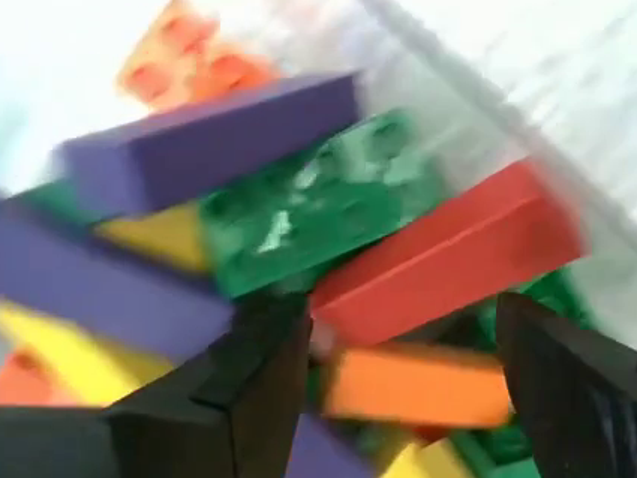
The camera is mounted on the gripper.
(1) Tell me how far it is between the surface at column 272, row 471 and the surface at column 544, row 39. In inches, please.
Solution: In the real scene, the surface at column 272, row 471 and the surface at column 544, row 39 are separated by 7.3 in, point to point.
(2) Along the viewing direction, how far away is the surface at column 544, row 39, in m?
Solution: The surface at column 544, row 39 sits 0.185 m from the camera.
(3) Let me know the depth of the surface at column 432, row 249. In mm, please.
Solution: Looking through the camera, the surface at column 432, row 249 is about 125 mm away.
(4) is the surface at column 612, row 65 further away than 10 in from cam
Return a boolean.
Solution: false
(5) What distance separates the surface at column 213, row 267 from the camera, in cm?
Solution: The surface at column 213, row 267 has a depth from the camera of 15.1 cm.
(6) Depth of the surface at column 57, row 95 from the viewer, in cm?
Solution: The estimated depth of the surface at column 57, row 95 from the camera is 16.7 cm.
